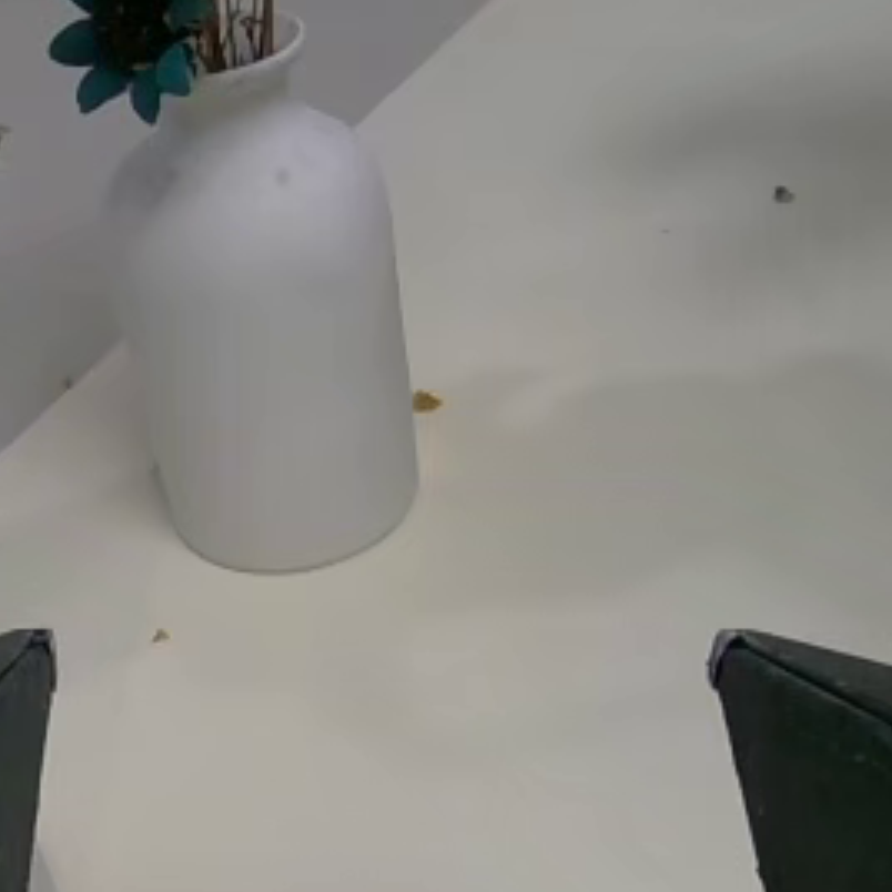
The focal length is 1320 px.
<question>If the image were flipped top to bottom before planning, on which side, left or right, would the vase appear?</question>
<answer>left</answer>
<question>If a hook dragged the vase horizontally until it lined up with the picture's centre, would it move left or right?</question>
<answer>right</answer>
